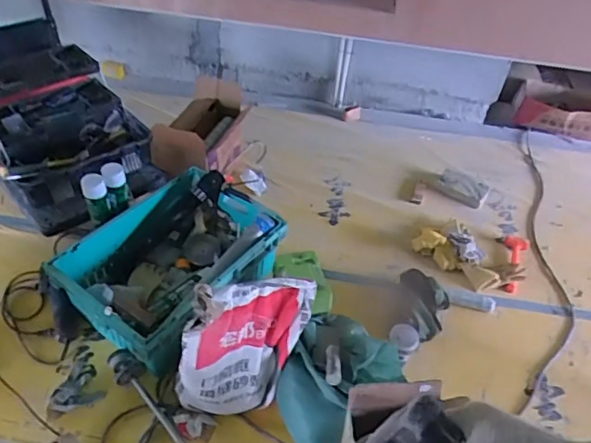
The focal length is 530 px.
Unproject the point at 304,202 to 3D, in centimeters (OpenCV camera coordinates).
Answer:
(3.4, -7.2, 199.5)

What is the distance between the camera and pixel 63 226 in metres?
1.751

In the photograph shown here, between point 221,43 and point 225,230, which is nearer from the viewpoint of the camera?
point 225,230

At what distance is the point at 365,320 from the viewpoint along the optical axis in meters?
1.682

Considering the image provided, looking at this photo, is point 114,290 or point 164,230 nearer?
point 114,290

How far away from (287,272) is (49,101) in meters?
1.054

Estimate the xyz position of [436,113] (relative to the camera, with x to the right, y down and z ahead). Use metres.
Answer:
(0.629, -0.485, 2.352)

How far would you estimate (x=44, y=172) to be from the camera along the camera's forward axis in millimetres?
1708

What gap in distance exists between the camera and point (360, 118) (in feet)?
7.773

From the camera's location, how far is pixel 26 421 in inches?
52.13

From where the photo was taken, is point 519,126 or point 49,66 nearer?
point 49,66

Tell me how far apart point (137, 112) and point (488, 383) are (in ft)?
5.629

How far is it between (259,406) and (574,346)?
3.222ft

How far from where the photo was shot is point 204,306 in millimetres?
1072

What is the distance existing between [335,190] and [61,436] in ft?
4.062

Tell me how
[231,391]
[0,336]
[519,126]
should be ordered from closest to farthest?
[231,391] < [0,336] < [519,126]

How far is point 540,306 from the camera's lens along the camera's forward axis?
5.604 ft

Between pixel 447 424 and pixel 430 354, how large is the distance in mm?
1215

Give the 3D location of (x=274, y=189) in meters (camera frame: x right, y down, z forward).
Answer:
(-0.081, -0.122, 2.017)

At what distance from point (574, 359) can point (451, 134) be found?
1080 mm

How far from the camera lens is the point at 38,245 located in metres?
1.792

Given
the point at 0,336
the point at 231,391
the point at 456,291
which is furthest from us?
the point at 456,291

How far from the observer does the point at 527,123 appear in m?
2.236
